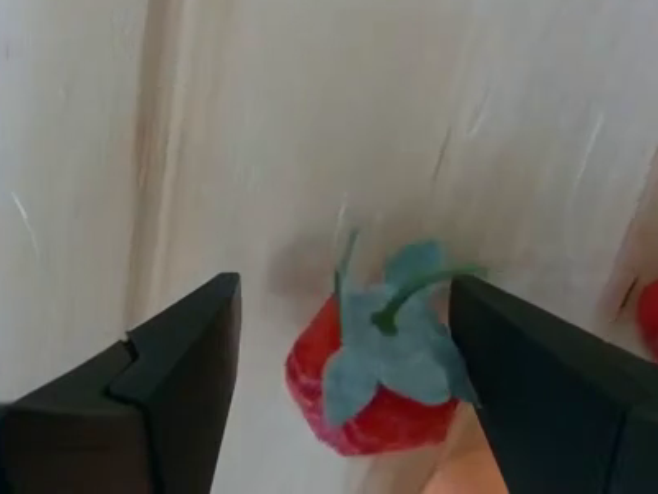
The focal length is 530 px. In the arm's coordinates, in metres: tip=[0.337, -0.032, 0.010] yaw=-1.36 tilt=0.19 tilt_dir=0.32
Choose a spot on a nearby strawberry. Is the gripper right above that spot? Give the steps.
Nearby strawberry: at (374, 379)
Where the gripper would land: (347, 296)
Gap right in the picture: about 0.004 m
Gap up in the picture: about -0.012 m
Picture right, in the arm's axes = (cos(yaw), sin(yaw)) = (cos(-1.36), sin(-1.36)) = (0.209, -0.978)
Picture up, in the arm's axes = (-sin(yaw), cos(yaw)) = (0.978, 0.209)
Move = gap right * picture right + gap up * picture up = 0.004 * (0.209, -0.978) + (-0.012) * (0.978, 0.209) = (-0.011, -0.006) m
New position = tip + move = (0.337, -0.032) + (-0.011, -0.006) = (0.326, -0.038) m
Length of the move = sqrt((-0.011)^2 + (-0.006)^2) = 0.013 m
Lined up (within 0.02 m)? 0.013 < 0.02, so yes
